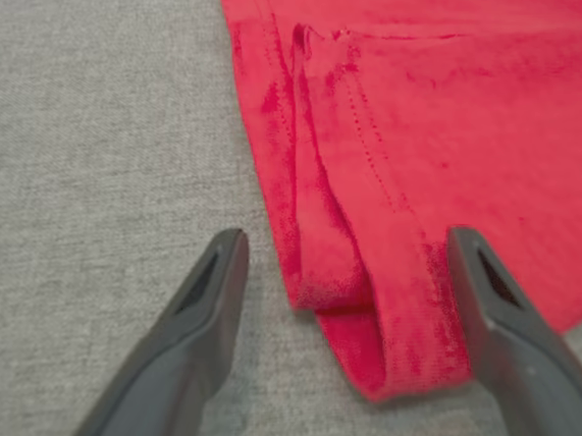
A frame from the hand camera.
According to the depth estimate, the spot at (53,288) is 121 millimetres from the camera.
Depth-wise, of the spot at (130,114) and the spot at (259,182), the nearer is the spot at (259,182).
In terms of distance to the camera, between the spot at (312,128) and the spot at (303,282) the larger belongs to the spot at (312,128).
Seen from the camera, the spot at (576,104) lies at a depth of 134 millimetres.
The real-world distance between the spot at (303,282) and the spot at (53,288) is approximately 57 millimetres.
